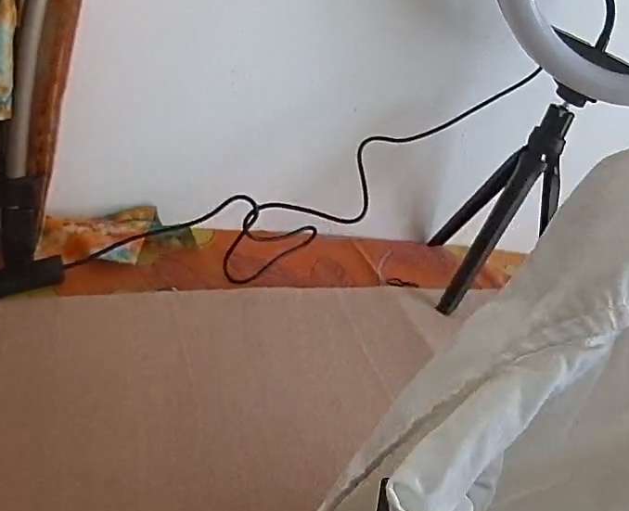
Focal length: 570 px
Q: camera to the black tripod @ (532, 161) distance pls
Give it in millimeters.
A: 457 mm
Q: How far does the coloured cloth @ (5, 38) lie from the point of view of this shot in millimeters?
A: 283 mm
Q: Camera distance of the point at (85, 220) in millimeters?
A: 424 mm
Q: In terms of depth, which comes first from the camera: the point at (573, 146) or the point at (324, 339)?
A: the point at (324, 339)
